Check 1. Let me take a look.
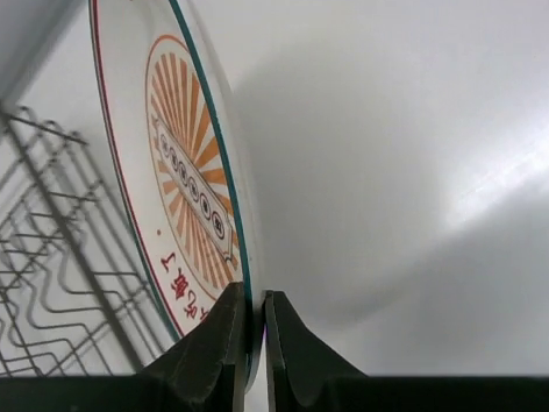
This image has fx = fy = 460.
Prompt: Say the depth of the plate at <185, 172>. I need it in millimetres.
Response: 190 millimetres

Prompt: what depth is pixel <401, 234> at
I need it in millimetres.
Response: 315 millimetres

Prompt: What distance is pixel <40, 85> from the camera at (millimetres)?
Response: 497 millimetres

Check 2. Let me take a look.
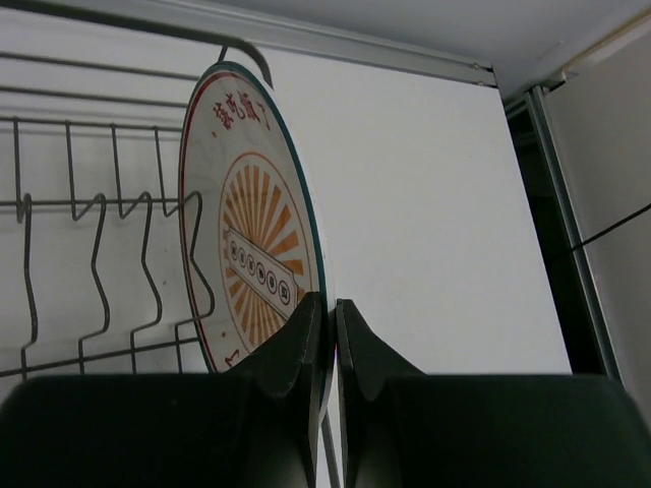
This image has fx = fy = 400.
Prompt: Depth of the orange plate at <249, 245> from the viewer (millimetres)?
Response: 204 millimetres

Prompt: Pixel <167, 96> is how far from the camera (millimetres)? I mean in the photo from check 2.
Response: 355 millimetres

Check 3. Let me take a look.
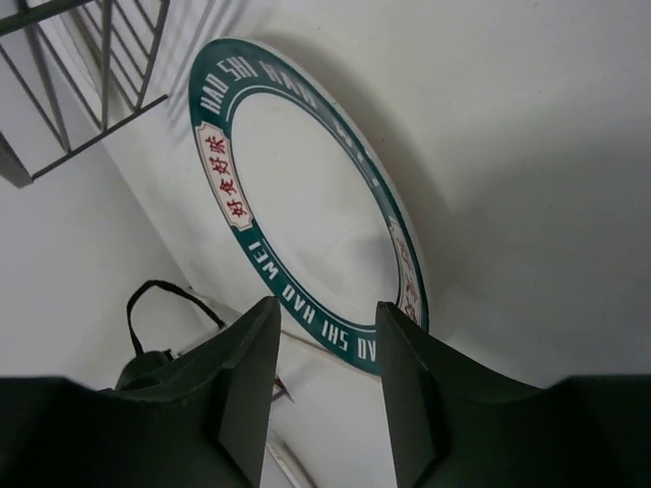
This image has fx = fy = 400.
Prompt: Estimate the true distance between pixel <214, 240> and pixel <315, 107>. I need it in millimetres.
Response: 299 millimetres

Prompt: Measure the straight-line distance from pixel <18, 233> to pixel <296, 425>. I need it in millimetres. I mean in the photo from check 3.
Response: 615 millimetres

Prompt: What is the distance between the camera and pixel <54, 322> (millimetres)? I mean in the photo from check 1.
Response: 494 millimetres

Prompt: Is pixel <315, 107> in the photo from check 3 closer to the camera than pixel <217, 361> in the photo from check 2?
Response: Yes

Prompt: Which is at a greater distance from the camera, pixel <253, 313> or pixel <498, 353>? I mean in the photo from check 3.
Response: Pixel <498, 353>

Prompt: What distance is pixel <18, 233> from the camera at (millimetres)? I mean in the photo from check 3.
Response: 729 millimetres

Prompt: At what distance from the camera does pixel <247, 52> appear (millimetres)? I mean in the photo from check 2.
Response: 279 millimetres

